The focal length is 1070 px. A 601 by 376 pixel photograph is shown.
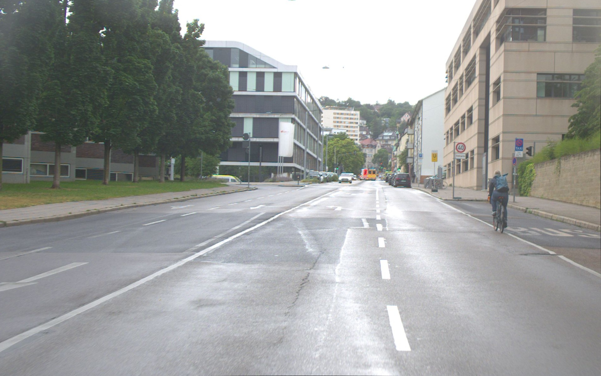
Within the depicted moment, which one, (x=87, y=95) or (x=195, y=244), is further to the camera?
(x=87, y=95)

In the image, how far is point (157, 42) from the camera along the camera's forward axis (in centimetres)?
6882

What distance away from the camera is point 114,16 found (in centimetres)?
5769

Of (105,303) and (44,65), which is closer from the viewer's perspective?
(105,303)

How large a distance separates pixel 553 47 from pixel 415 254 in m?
58.5

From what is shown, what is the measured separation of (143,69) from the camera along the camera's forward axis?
67618 millimetres

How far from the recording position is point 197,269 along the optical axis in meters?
16.1

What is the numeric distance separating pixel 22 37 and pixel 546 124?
4006 centimetres

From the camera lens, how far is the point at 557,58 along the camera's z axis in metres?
74.6

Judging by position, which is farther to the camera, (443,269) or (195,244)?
(195,244)

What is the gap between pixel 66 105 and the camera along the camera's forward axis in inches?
2208

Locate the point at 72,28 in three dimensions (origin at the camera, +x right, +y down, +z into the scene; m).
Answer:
(-11.81, -8.06, 56.06)

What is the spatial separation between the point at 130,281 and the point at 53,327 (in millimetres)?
4093

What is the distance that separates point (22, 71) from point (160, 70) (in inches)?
900

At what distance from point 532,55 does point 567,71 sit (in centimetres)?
269

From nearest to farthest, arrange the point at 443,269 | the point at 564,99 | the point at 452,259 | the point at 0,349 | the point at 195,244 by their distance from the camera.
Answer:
the point at 0,349
the point at 443,269
the point at 452,259
the point at 195,244
the point at 564,99

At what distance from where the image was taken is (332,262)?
1747cm

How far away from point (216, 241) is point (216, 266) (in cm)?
560

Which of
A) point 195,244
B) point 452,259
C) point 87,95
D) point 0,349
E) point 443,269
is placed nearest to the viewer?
point 0,349

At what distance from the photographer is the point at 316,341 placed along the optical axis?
31.2 ft

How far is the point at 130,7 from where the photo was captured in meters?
57.5

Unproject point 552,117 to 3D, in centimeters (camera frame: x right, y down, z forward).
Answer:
(1769, -463, 7459)

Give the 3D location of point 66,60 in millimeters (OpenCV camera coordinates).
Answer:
(-12192, -6449, 56278)
